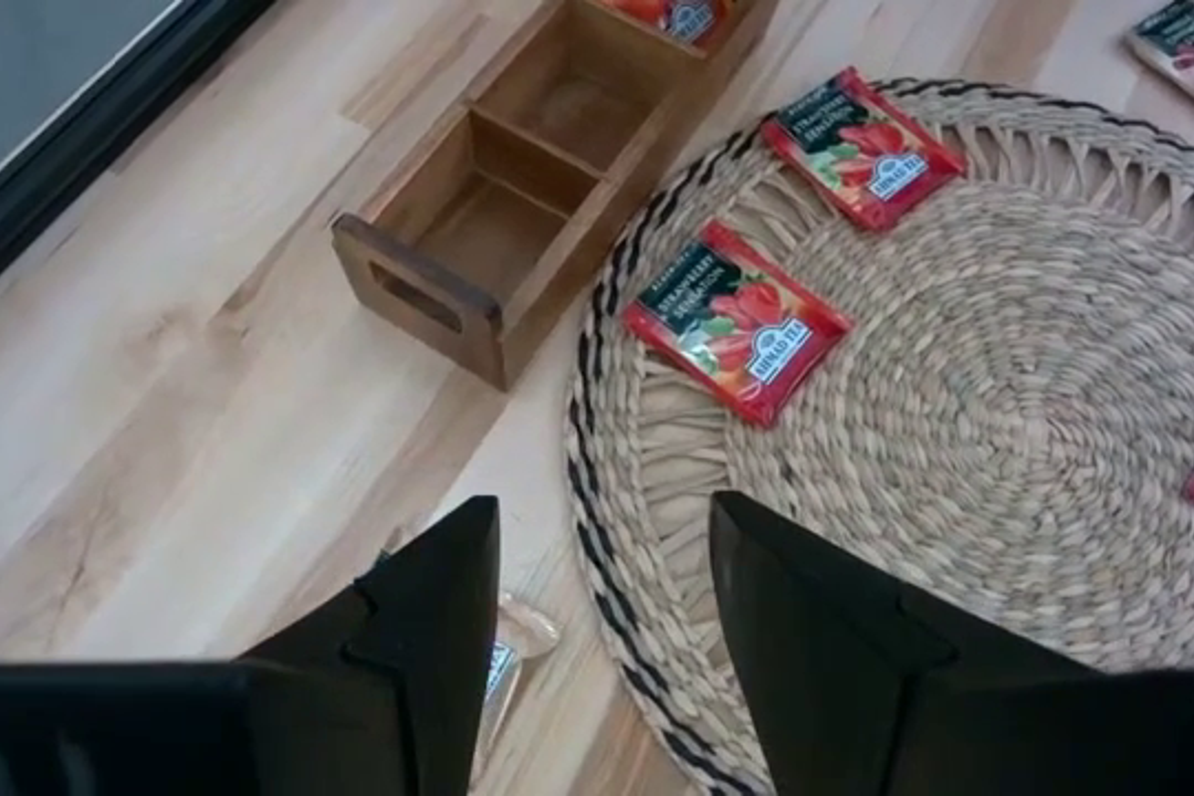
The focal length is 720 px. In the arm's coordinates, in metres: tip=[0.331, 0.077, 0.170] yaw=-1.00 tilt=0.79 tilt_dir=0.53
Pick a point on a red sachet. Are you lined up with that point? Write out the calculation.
Red sachet: pixel (724, 312)
Going straight down, the gripper lands at: (553, 657)
Offset right in the image ≈ 0.071 m
Offset up in the image ≈ 0.137 m
Image right, in the arm's axes = (cos(yaw), sin(yaw)) = (cos(-1.00), sin(-1.00)) = (0.540, -0.841)
Image up, in the arm's axes = (-sin(yaw), cos(yaw)) = (0.841, 0.540)
Move = offset right * image right + offset up * image up = 0.071 * (0.540, -0.841) + 0.137 * (0.841, 0.540) = (0.154, 0.014) m
Target = tip + move = (0.331, 0.077) + (0.154, 0.014) = (0.485, 0.091) m
Length of the move = sqrt(0.154^2 + 0.014^2) = 0.155 m
Lined up (within 0.02 m)? 0.155 >= 0.02, so no
